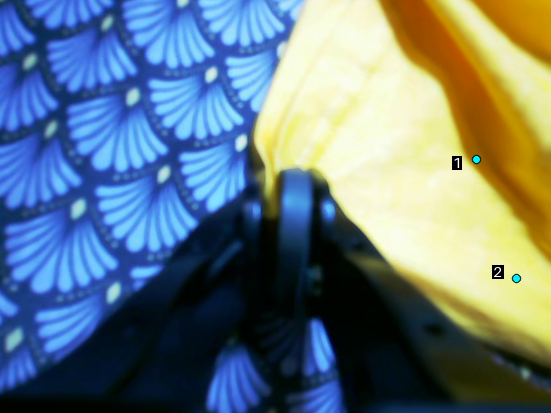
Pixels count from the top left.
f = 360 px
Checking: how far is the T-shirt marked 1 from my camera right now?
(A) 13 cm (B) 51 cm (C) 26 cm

A

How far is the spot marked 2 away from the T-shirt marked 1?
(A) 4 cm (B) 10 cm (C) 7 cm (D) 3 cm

A

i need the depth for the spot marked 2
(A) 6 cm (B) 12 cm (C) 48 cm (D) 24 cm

B

